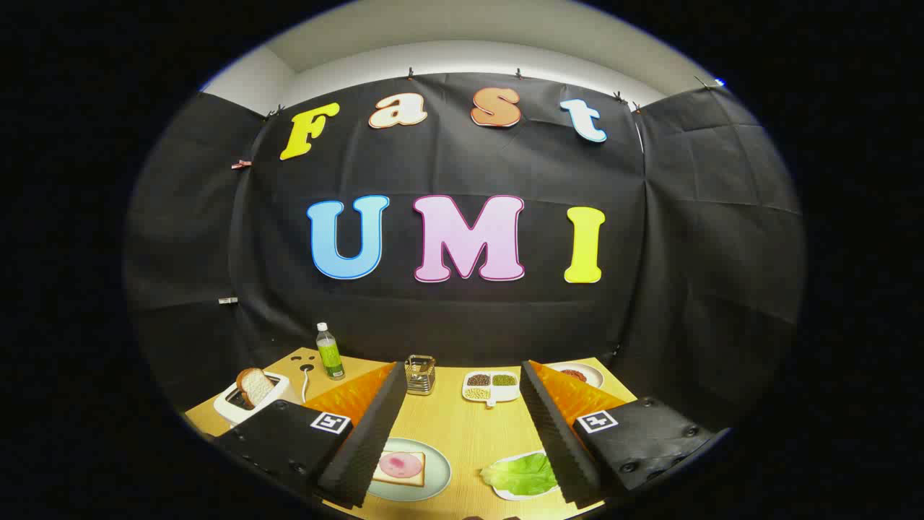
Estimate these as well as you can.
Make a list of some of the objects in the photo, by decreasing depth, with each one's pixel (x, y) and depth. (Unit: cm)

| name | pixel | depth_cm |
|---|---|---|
| yellow letter | [583, 269] | 78.5 |
| pink letter | [494, 229] | 75.3 |
| blue letter | [323, 215] | 73.2 |
| blue letter | [581, 115] | 71.3 |
| yellow letter | [403, 109] | 69.2 |
| yellow letter | [311, 123] | 67.7 |
| green plastic bottle | [326, 345] | 57.2 |
| clear glass container | [419, 370] | 56.5 |
| round plate | [594, 378] | 56.1 |
| white divided dish | [497, 393] | 55.1 |

